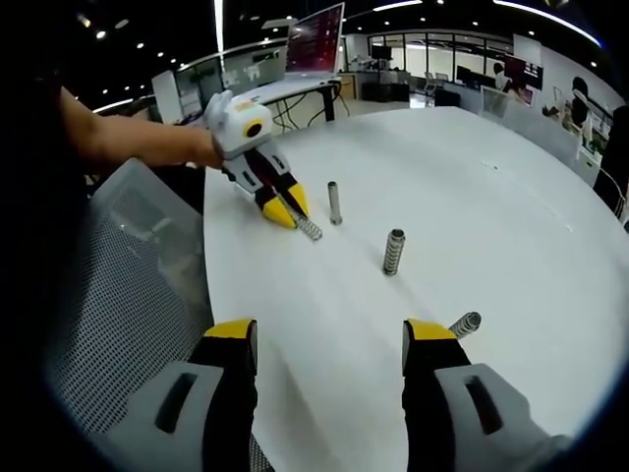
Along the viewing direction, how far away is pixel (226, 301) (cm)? 20.6 cm
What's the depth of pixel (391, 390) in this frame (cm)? 12.6 cm
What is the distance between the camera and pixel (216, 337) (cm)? 8.0 cm
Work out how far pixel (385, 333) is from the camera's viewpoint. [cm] 16.3 cm
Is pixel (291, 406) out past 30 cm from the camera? no
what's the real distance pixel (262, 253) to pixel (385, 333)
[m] 0.168 m
